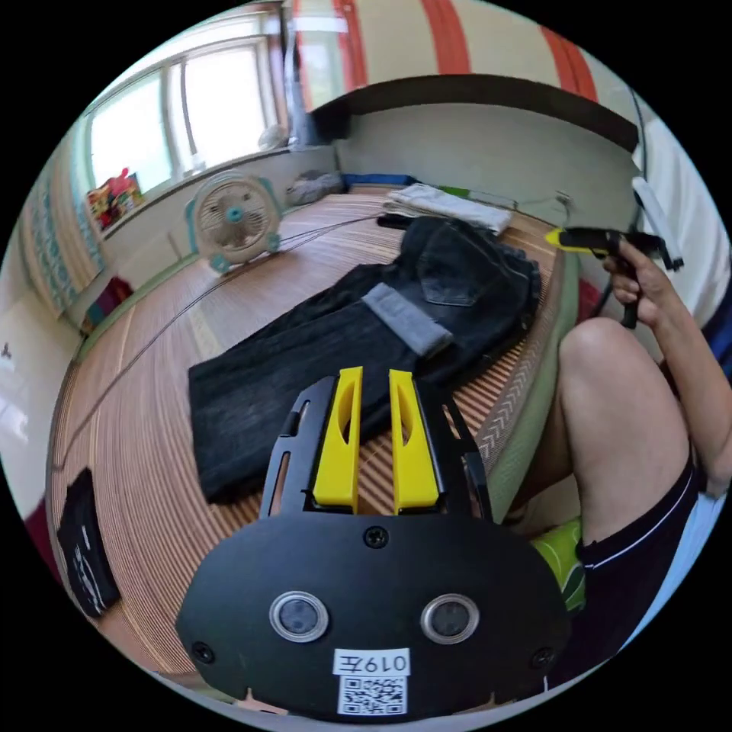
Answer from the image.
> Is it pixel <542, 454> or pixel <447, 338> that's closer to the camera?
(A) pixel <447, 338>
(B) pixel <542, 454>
(A)
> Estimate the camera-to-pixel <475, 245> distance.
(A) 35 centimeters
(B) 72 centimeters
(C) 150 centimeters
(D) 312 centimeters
(A)
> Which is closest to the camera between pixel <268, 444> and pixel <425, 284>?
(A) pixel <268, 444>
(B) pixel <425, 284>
(A)
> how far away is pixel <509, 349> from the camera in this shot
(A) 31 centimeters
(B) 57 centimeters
(A)
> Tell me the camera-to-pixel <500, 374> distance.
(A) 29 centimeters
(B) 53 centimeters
(A)
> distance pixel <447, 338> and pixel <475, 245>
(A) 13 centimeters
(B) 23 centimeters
(B)
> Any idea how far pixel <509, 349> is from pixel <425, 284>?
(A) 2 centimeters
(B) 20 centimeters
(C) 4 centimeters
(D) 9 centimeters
(B)
